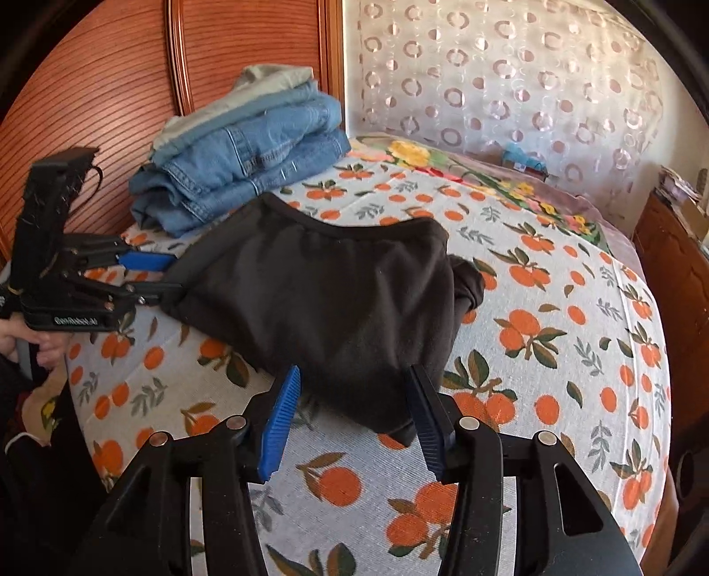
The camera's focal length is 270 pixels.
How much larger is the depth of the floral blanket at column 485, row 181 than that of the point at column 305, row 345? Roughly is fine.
It's 32 in deeper.
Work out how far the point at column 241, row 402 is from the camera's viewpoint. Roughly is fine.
It's about 6 in away.
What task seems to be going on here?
Someone seems to be using hand-held grippers to fold a dark piece of clothing.
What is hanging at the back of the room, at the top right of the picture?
It is a pale, sheer curtain patterned with circles.
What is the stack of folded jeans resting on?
The folded jeans are resting on the bed, on top of the orange-print cover.
